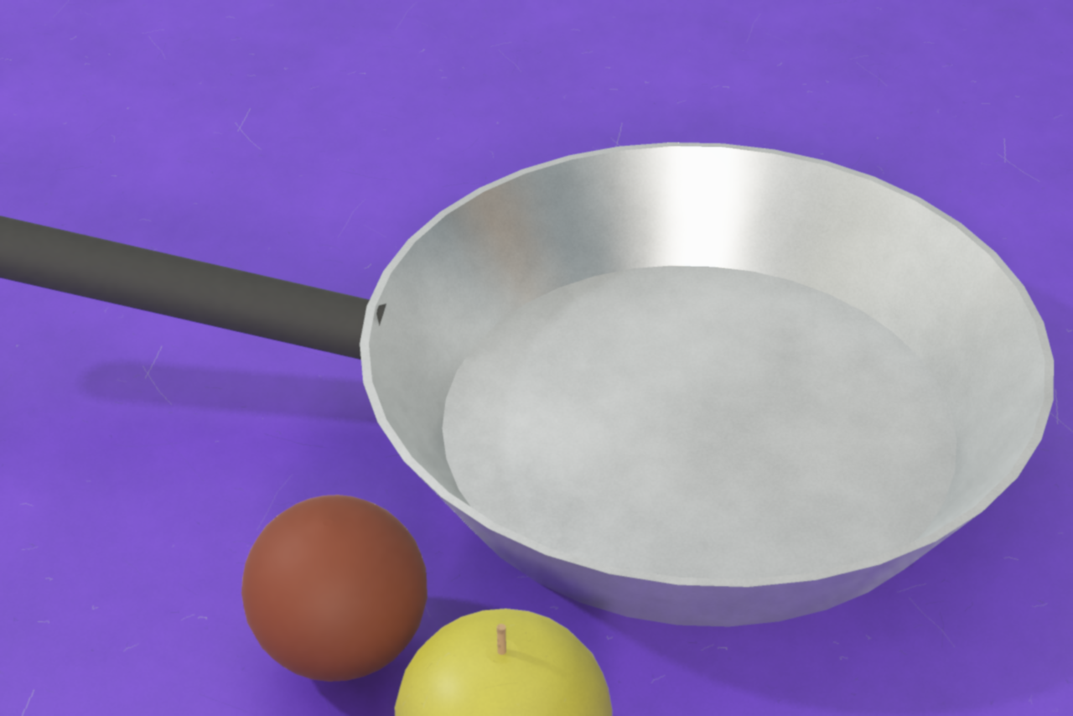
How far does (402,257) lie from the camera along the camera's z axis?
675 millimetres

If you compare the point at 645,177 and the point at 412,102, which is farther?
the point at 412,102

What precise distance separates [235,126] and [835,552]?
0.359 m

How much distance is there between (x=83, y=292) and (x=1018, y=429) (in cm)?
32.9

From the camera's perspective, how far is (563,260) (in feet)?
2.384

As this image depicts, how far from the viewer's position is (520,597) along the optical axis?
1.990 feet

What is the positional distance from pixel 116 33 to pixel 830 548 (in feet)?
1.519

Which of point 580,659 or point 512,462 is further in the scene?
point 512,462

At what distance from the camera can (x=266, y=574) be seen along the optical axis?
1.804 feet

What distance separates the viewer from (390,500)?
64.2 centimetres

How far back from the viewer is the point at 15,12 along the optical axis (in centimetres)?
90.4

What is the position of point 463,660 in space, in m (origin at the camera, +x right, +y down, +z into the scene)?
(-0.020, 0.085, 0.512)

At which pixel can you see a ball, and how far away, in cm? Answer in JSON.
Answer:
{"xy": [334, 588], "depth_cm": 54.3}

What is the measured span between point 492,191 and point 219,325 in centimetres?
12.2

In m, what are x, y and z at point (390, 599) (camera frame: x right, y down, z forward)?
(-0.044, 0.072, 0.549)

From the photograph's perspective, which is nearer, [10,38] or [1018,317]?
[1018,317]

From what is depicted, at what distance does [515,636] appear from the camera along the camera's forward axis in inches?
20.39

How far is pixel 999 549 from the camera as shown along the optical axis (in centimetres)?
62.2
